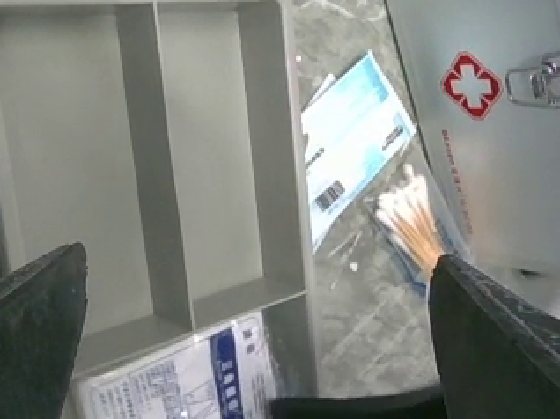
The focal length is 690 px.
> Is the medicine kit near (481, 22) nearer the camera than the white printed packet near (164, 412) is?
no
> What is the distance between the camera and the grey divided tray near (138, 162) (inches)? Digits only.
12.2
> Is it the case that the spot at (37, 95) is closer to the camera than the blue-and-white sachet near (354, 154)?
yes
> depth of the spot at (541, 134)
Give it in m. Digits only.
0.374
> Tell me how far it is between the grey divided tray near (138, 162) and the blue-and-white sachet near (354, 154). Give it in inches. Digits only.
5.3
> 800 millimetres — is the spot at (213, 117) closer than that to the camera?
yes
